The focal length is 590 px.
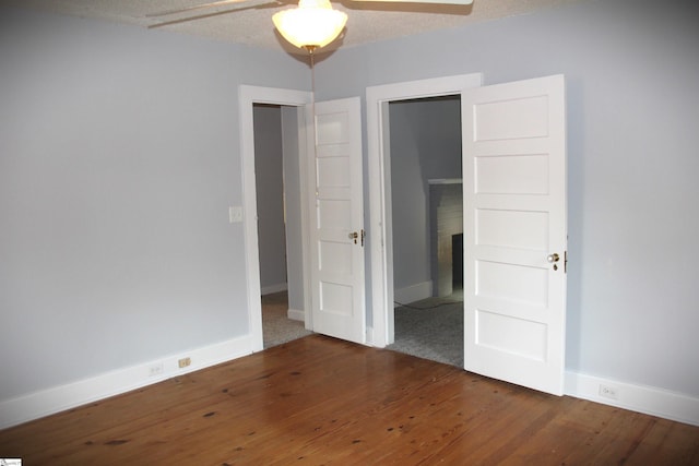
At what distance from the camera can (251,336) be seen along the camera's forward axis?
15.6ft

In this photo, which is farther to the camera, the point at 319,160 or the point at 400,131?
the point at 400,131

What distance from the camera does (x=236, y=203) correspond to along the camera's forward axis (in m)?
4.57

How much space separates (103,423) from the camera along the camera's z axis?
349 centimetres

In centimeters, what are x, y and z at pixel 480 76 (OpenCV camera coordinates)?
(90, -108, 404)

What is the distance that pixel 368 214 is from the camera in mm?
4801

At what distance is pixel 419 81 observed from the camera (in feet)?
14.3

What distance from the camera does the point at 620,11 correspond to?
11.1ft

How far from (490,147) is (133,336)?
273 centimetres

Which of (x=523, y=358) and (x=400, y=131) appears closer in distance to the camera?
(x=523, y=358)

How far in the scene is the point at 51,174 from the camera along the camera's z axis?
3.57 m

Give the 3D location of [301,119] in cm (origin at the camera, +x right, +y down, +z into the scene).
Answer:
(-42, -99, 512)

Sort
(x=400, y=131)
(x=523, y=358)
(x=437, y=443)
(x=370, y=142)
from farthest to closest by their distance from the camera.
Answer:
(x=400, y=131) > (x=370, y=142) > (x=523, y=358) > (x=437, y=443)

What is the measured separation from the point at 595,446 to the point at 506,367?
3.00 ft

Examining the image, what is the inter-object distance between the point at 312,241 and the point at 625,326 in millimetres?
2619

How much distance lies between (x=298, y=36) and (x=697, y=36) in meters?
2.26

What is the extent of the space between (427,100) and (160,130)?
3.12 meters

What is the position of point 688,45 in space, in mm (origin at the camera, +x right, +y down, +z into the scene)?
(1825, -1011, 3152)

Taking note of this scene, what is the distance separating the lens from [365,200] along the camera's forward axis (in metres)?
4.81

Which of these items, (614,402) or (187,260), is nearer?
(614,402)

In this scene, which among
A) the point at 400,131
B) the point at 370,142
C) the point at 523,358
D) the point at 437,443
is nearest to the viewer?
the point at 437,443

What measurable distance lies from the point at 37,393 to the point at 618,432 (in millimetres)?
3403

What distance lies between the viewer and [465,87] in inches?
161
